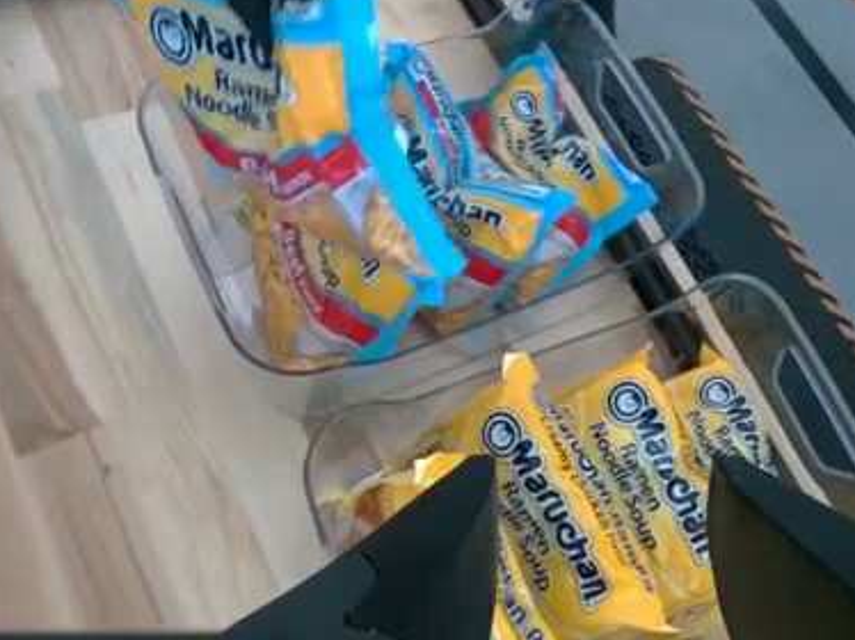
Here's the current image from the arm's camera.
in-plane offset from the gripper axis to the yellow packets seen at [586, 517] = right: 10 millimetres and down: 121 millimetres
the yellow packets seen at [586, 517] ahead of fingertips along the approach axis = 187 millimetres
